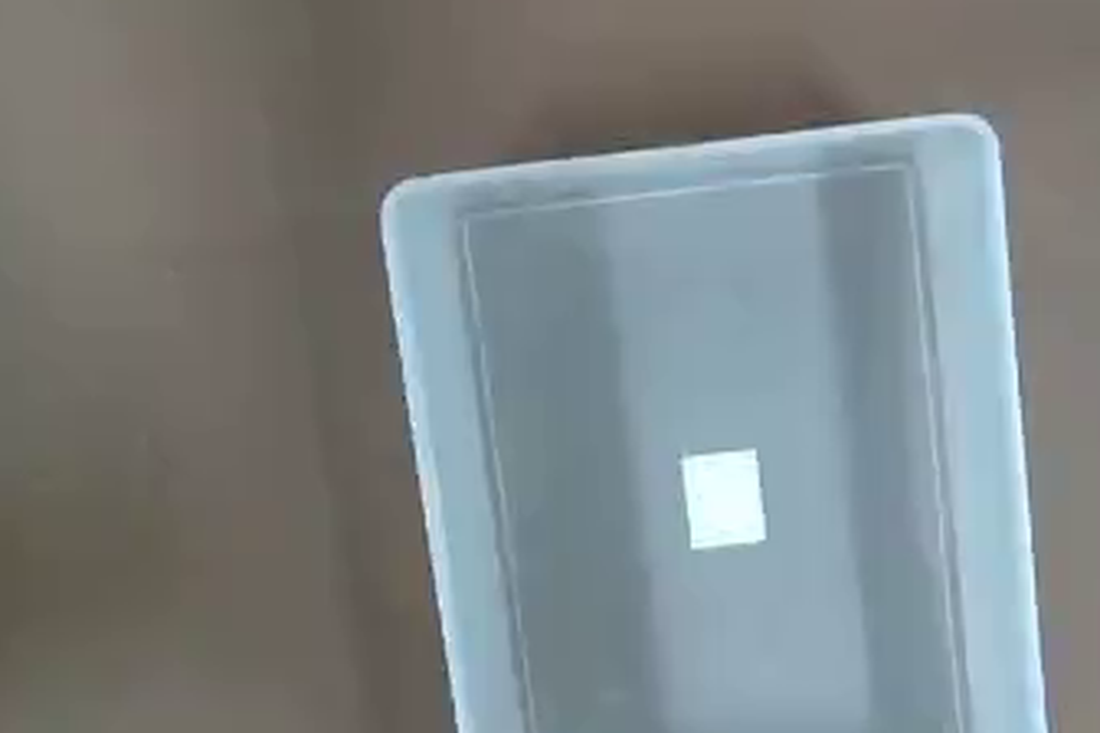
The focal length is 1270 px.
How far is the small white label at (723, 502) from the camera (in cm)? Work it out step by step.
Real size ≈ 4.4 cm
Opposite edges: (718, 452), (728, 543)
Size in pixels = √((728 − 718)² + (543 − 452)²) = 92 px
Distance from the camera = focal length × real size ÷ size in pixels = 1270 × 4.4 ÷ 92 = 60.7 cm
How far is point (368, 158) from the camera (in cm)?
58.5
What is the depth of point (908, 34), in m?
0.57
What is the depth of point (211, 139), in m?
0.58
